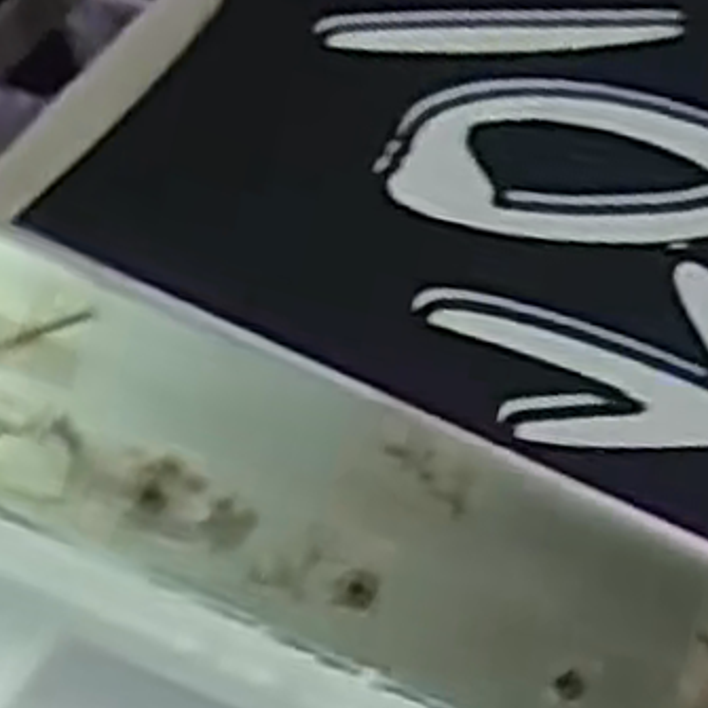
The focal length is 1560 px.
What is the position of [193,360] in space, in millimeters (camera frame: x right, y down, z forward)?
(-56, 3, 558)

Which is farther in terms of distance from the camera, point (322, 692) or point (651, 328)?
point (651, 328)

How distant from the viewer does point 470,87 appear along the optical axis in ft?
2.896

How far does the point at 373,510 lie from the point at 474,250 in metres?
0.300

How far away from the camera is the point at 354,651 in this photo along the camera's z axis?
0.542m

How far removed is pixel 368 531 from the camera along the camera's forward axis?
1.783 ft

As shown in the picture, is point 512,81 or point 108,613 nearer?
point 108,613

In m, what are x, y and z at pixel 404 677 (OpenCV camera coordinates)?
(0.017, 0.112, 0.539)

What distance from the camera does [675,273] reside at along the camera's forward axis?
2.575 feet

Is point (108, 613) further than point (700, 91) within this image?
No

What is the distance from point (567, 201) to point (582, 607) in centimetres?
33.6

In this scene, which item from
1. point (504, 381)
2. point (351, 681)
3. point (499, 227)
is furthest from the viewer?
point (499, 227)

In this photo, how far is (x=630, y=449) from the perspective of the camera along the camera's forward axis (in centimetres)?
73.9

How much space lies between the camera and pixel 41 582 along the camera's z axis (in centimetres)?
54.6

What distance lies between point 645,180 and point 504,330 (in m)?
0.130

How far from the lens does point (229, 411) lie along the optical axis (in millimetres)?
554

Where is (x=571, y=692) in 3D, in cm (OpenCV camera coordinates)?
(7.5, 11.7, 53.4)

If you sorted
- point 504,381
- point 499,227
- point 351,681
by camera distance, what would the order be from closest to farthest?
1. point 351,681
2. point 504,381
3. point 499,227

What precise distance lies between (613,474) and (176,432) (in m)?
0.268

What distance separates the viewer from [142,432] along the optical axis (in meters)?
0.555

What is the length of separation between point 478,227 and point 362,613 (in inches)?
13.33

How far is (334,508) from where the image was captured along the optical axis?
545mm

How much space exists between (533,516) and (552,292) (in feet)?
0.853
